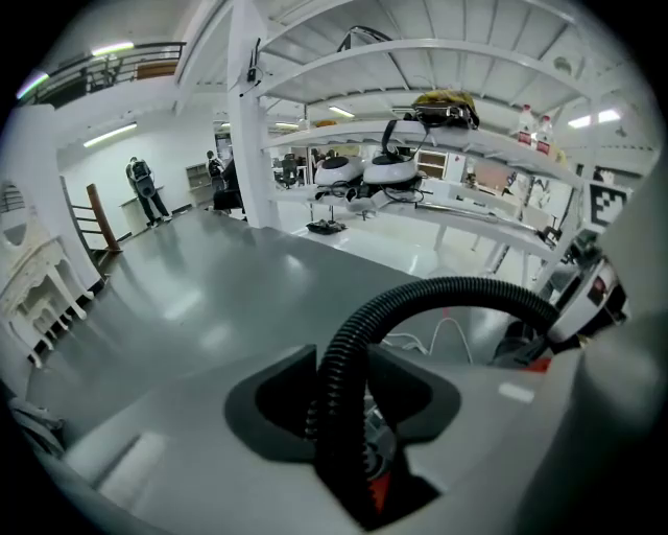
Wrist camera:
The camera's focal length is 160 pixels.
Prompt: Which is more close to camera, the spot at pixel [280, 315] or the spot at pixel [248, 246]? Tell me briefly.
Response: The spot at pixel [280, 315].

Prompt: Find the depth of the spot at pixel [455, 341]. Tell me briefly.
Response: The camera is 50.6 cm from the spot at pixel [455, 341].

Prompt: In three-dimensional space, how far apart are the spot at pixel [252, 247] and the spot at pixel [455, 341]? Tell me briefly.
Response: I'd say 135.6 cm.

